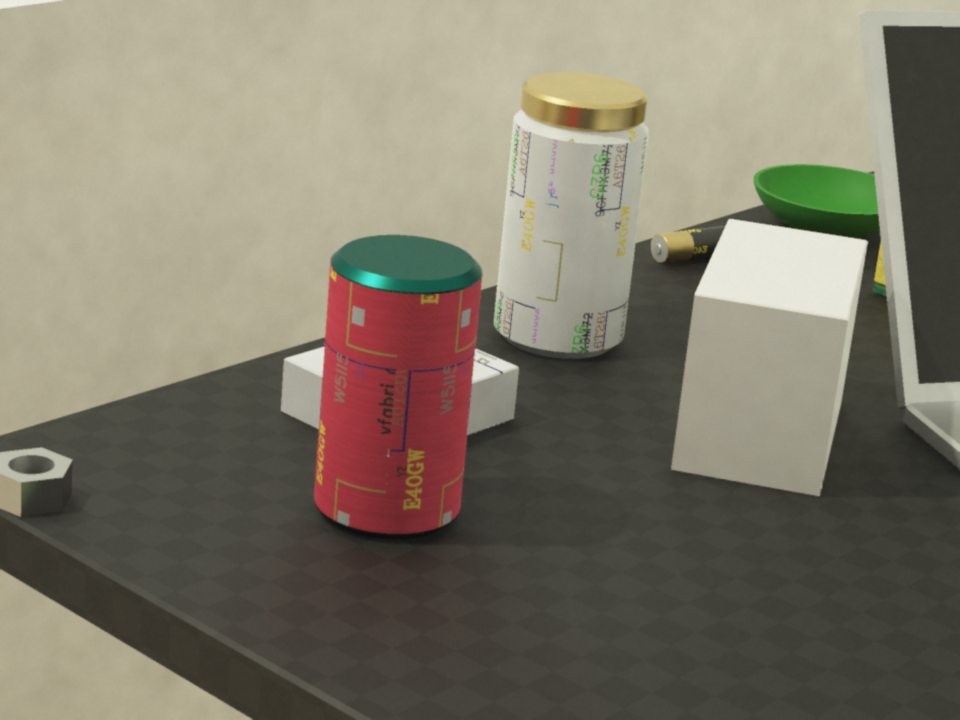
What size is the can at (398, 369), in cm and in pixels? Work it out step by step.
Physical size ≈ 13.3 cm
Endpoints: (387, 538), (408, 235)
Apparent size = √((408 − 387)² + (538 − 235)²) = 304 px
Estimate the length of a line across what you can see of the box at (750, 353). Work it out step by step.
Physical size ≈ 7.5 cm
Endpoints: (688, 343), (846, 369)
Apparent size = √((846 − 688)² + (369 − 343)²) = 160 px
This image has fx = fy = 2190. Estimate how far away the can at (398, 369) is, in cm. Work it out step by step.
Depth = focal length × physical size / apparent size = 2190 × 13.3 / 304 = 95.8 cm
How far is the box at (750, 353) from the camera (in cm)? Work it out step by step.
Depth = focal length × physical size / apparent size = 2190 × 7.5 / 160 = 102.7 cm
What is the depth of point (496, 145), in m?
1.701
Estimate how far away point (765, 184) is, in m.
1.454
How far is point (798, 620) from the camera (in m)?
0.929
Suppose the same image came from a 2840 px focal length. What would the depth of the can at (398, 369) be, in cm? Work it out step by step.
Depth = focal length × physical size / apparent size = 2840 × 13.3 / 304 = 124.2 cm
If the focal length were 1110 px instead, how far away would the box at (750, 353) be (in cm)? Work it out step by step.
Depth = focal length × physical size / apparent size = 1110 × 7.5 / 160 = 52.0 cm
